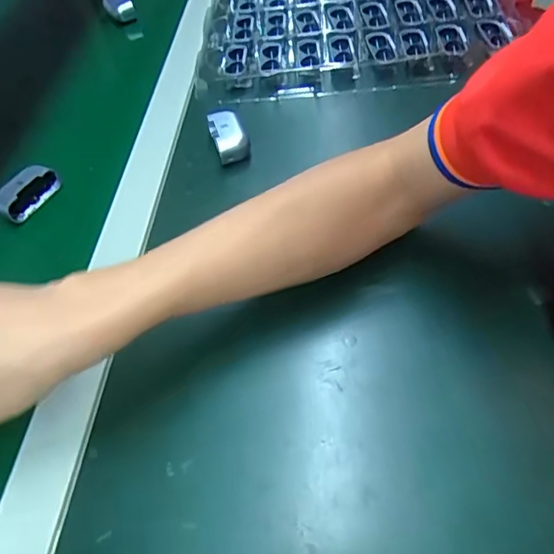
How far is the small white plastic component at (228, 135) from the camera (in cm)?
45.7
